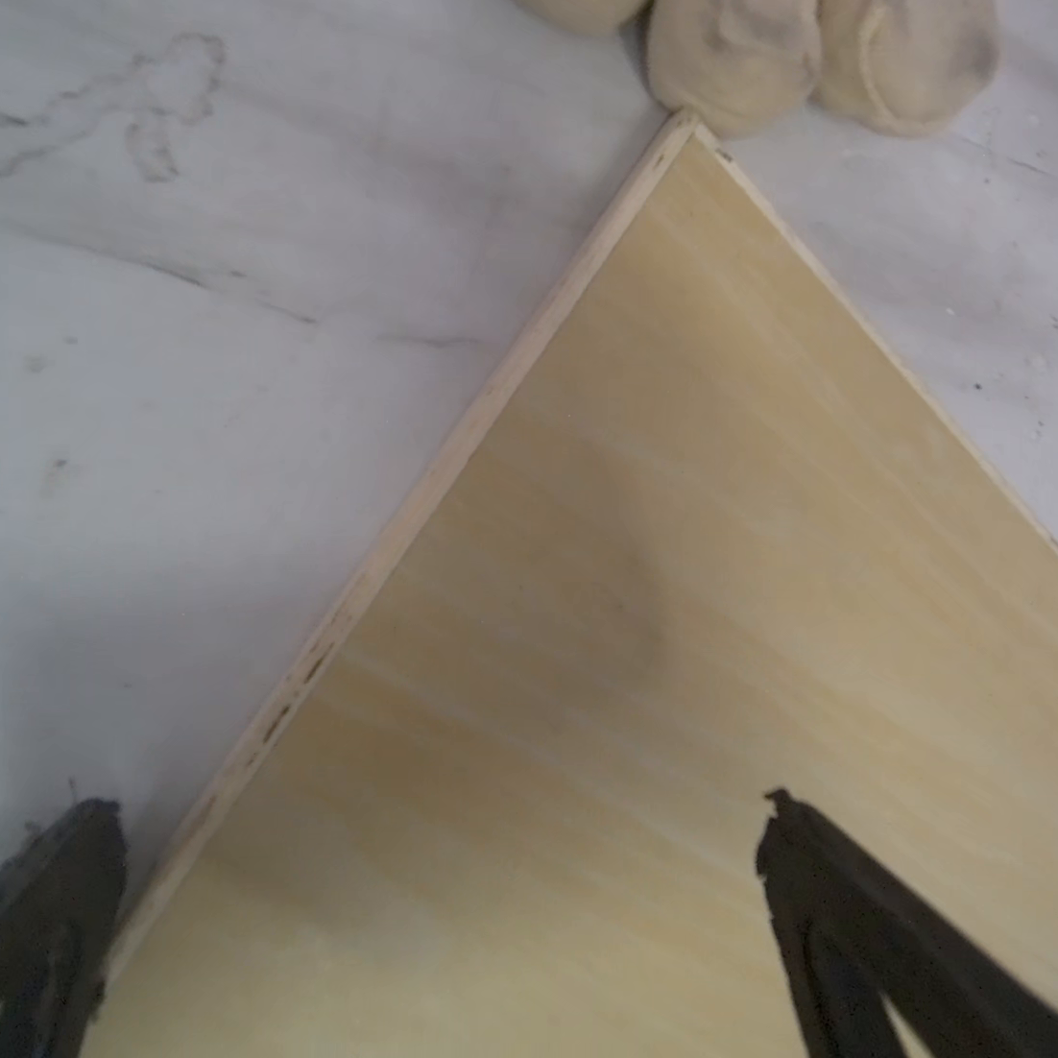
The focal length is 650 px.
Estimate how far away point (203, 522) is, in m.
0.10
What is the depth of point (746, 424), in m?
0.13
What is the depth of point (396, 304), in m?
0.11
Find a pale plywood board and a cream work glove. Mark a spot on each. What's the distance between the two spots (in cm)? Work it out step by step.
Pale plywood board: at (722, 588), depth ≈ 12.8 cm
Cream work glove: at (837, 4), depth ≈ 11.8 cm
Offset across the image ≈ 10.3 cm
Depth offset = 12.8 - 11.8 = 1.0 cm
Total distance = sqrt(offset across the image^2 + depth offset^2) = sqrt(10.3^2 + 1.0^2) = 10.3 cm
